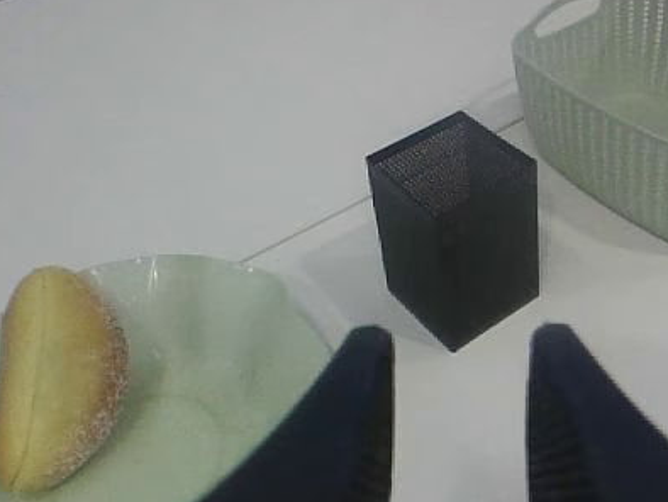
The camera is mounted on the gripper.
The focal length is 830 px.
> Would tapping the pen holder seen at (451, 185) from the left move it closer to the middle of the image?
No.
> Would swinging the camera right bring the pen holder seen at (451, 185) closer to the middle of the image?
Yes.
